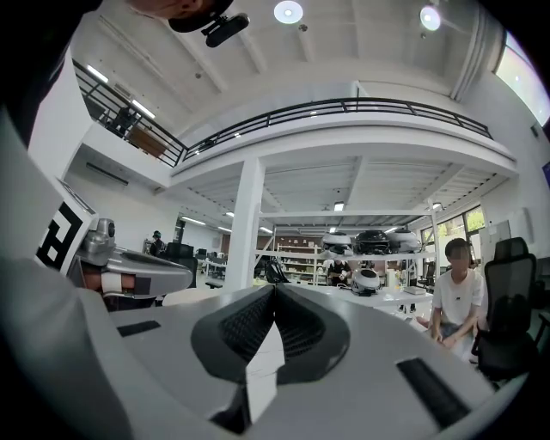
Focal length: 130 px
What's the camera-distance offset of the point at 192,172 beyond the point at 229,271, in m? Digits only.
0.84
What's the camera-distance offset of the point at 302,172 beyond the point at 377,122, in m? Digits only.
1.15
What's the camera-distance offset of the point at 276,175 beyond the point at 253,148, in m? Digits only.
0.71
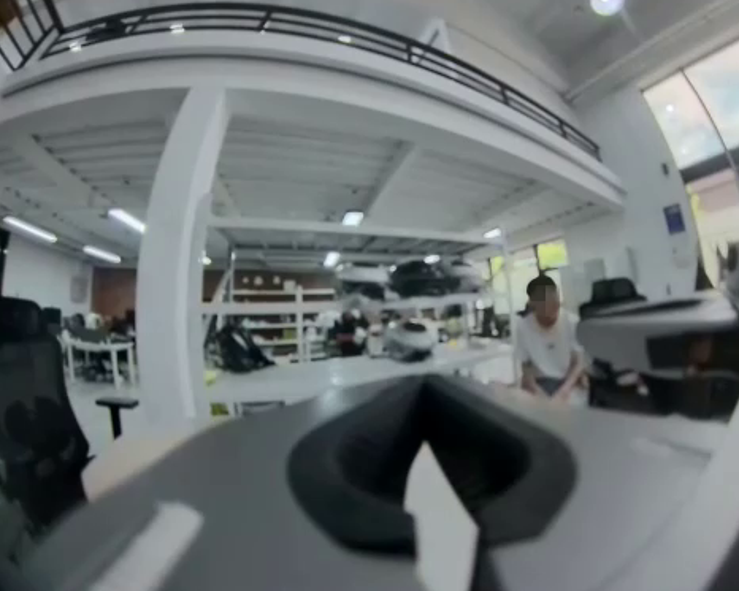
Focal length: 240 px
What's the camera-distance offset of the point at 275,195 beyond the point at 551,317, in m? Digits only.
1.82
